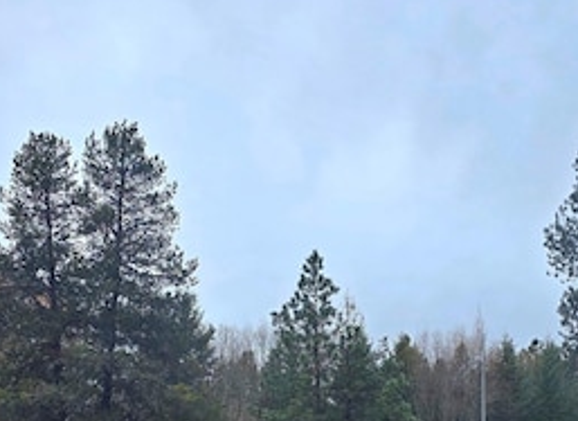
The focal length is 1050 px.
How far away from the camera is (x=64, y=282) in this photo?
43998mm

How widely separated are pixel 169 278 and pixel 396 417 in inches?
539

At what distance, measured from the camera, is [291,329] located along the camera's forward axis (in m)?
52.0

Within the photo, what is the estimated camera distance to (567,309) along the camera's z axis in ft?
235

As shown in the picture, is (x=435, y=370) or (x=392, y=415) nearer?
(x=392, y=415)

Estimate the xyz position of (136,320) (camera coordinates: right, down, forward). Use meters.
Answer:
(-6.27, 4.57, 43.42)

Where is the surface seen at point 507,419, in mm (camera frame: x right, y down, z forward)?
(12196, 11701, 57542)

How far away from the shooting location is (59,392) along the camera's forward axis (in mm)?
40532

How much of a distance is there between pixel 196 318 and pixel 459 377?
23.7 metres

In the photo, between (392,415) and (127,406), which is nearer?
(127,406)

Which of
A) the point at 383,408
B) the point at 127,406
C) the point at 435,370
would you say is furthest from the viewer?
the point at 435,370

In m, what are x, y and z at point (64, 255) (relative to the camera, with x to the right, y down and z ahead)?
(-9.51, 1.97, 45.23)

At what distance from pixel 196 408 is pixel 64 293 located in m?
7.33

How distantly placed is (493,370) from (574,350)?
11.3m

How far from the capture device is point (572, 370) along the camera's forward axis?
6553 centimetres

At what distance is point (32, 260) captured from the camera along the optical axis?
1771 inches

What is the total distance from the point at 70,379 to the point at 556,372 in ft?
91.3

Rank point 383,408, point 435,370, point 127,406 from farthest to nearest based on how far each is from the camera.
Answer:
1. point 435,370
2. point 383,408
3. point 127,406

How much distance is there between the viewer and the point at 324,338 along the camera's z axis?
169ft

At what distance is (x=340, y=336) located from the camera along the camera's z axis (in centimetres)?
5172

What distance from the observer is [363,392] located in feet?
166

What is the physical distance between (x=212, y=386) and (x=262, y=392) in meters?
3.56
